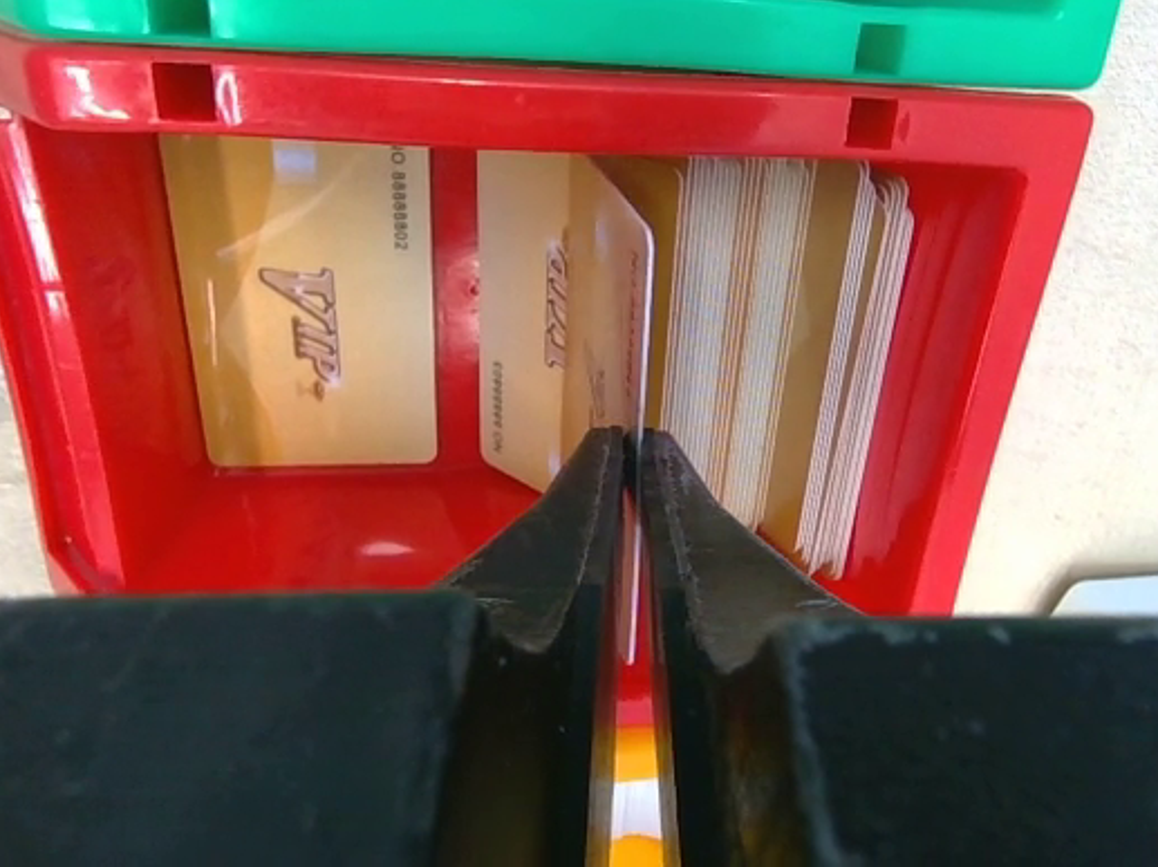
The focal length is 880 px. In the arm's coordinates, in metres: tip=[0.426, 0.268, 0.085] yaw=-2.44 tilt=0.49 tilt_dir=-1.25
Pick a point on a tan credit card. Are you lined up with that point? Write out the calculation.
Tan credit card: pixel (301, 238)
Going straight down, the gripper lands at: (614, 399)
Error right in the image ≈ -0.061 m
Error up in the image ≈ 0.020 m
Image right, in the arm's axes = (cos(yaw), sin(yaw)) = (cos(-2.44), sin(-2.44)) = (-0.764, -0.645)
Image up, in the arm's axes = (-sin(yaw), cos(yaw)) = (0.645, -0.764)
Move = error right × image right + error up × image up = -0.061 × (-0.764, -0.645) + 0.020 × (0.645, -0.764) = (0.060, 0.024) m
Goal = tip + move = (0.426, 0.268) + (0.060, 0.024) = (0.486, 0.292) m
Length of the move = √(0.060² + 0.024²) = 0.065 m
Lined up (within 0.02 m)? 0.065 ≥ 0.02, so no
